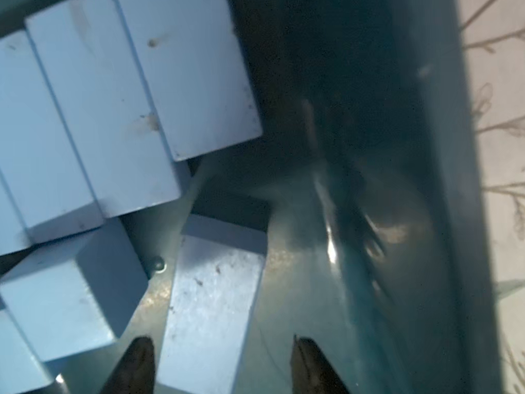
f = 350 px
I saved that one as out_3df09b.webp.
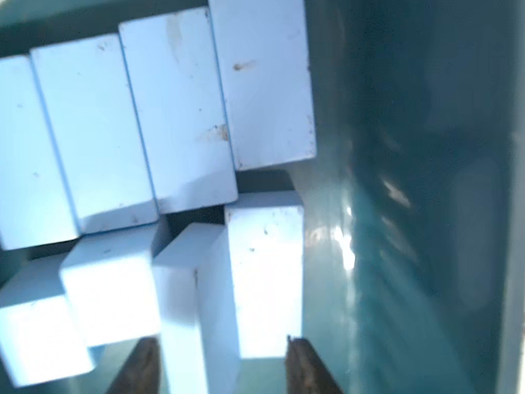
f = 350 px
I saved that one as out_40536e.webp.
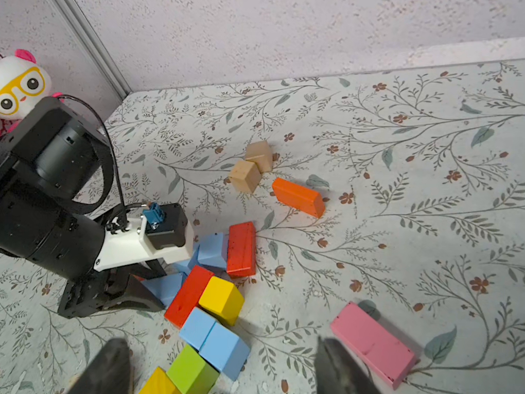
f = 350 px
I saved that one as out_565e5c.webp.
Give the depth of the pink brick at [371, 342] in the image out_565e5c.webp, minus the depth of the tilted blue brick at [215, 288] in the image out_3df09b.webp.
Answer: 16.5 cm.
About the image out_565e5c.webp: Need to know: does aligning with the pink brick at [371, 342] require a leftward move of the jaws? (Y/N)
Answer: N.
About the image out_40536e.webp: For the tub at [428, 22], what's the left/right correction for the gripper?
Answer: Right by 4.7 cm.
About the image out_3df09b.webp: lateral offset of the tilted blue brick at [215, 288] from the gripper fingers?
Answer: Left by 0.3 cm.
